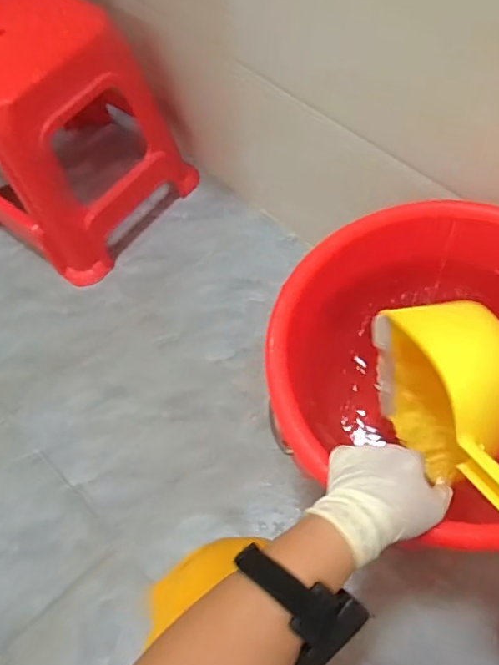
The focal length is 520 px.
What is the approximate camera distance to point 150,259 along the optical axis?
3.445 ft

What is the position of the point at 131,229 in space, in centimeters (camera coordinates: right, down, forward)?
(-23.3, -20.2, 108.2)

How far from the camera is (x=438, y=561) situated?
689 mm

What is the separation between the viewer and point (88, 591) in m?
0.75

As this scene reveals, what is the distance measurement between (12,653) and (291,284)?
644mm

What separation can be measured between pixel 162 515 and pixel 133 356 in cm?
28.0

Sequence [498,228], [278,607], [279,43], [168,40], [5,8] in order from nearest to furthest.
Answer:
[278,607]
[498,228]
[279,43]
[5,8]
[168,40]

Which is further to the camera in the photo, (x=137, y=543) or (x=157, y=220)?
(x=157, y=220)

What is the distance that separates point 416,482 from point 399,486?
0.02m

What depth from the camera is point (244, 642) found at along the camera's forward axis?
29.5 centimetres

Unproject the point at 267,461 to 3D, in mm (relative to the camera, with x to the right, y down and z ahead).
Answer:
(30, 210, 813)

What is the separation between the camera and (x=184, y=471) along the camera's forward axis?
82.9 cm

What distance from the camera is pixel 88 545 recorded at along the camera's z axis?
2.544ft

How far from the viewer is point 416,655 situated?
0.65 m

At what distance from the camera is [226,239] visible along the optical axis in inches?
41.46

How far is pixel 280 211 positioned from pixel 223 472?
0.52 metres

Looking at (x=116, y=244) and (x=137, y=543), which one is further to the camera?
(x=116, y=244)

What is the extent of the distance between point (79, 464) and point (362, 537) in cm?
61.2

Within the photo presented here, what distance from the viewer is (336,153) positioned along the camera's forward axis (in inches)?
34.02

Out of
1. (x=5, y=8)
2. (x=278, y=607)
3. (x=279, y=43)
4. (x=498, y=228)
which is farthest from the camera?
(x=5, y=8)

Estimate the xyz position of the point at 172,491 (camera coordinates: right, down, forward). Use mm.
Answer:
(-122, 257, 818)

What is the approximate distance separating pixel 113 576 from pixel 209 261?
0.59 meters

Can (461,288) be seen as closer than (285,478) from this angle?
Yes
